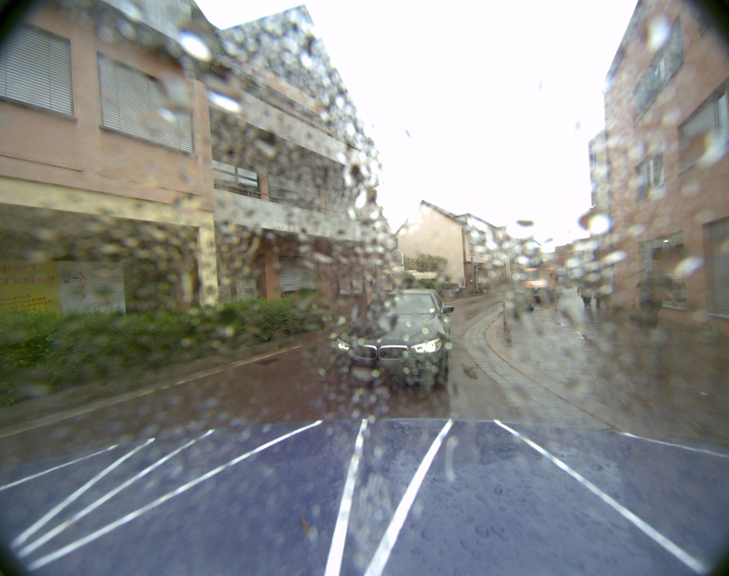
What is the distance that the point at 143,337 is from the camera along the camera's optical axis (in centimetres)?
455

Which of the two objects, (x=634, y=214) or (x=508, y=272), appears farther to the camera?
(x=508, y=272)

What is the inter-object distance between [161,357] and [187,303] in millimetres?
4333

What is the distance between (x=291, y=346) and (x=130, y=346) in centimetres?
366

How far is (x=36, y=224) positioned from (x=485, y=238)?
34.3 metres

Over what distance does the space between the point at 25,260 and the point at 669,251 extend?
58.4 ft

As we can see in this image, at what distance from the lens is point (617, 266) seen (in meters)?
11.9

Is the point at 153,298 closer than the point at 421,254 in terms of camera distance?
Yes

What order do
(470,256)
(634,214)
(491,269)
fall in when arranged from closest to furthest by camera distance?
1. (634,214)
2. (470,256)
3. (491,269)

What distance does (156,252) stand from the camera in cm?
790

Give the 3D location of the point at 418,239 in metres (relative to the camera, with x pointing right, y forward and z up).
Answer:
(6.29, 30.76, 6.18)

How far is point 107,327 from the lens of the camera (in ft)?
14.1

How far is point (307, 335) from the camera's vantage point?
829cm

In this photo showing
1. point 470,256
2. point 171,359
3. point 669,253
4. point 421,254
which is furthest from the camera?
point 470,256

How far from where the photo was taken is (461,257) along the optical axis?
89.9 ft

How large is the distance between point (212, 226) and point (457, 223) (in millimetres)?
25020

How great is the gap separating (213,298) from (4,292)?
14.6 ft

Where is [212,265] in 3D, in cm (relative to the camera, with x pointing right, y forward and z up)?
(-395, 658, 66)

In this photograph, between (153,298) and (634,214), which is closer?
(153,298)

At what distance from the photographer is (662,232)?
8136 millimetres

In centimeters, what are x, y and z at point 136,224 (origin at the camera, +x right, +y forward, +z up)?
(-500, 558, 144)

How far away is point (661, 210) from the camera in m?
8.16

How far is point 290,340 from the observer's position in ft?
25.4
